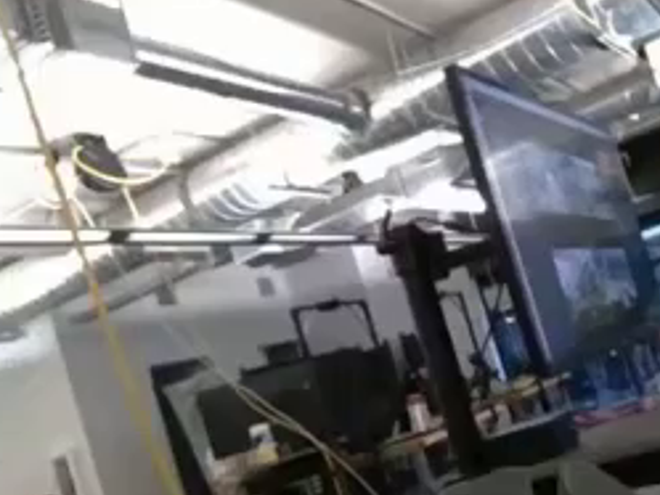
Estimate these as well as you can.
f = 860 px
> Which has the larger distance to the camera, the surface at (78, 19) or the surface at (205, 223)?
The surface at (205, 223).
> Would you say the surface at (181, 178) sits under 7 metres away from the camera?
Yes.
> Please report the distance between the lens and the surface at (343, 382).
About 4.90 metres.
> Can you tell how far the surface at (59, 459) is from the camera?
About 5.57 metres.
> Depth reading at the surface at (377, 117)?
About 4.89 metres.
